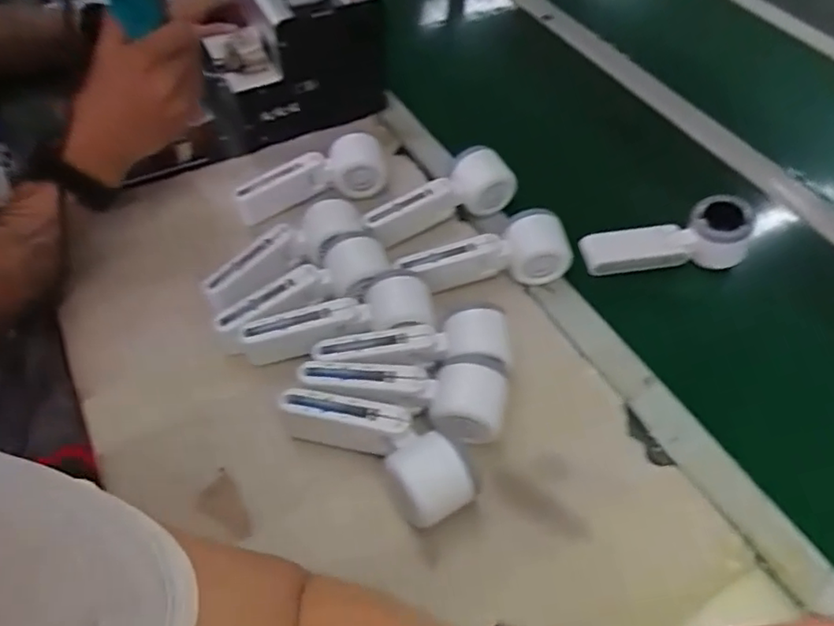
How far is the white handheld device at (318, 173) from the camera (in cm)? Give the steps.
Edges: (234, 196), (384, 159)
True size ≈ 16.3 cm
Apparent size = √((384 - 234)² + (196 - 159)²) = 154 px
Focal length ≈ 610 px
Distance = focal length · true size / apparent size = 610 · 16.3 / 154 = 64.6 cm
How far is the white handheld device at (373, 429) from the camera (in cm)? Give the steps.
Edges: (294, 388), (459, 510)
True size ≈ 16.1 cm
Apparent size = √((459 - 294)² + (510 - 388)²) = 205 px
Distance = focal length · true size / apparent size = 610 · 16.1 / 205 = 47.9 cm
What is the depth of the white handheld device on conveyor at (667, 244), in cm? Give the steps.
Edges: (588, 272), (755, 218)
True size ≈ 18.1 cm
Apparent size = √((755 - 588)² + (272 - 218)²) = 176 px
Distance = focal length · true size / apparent size = 610 · 18.1 / 176 = 62.7 cm
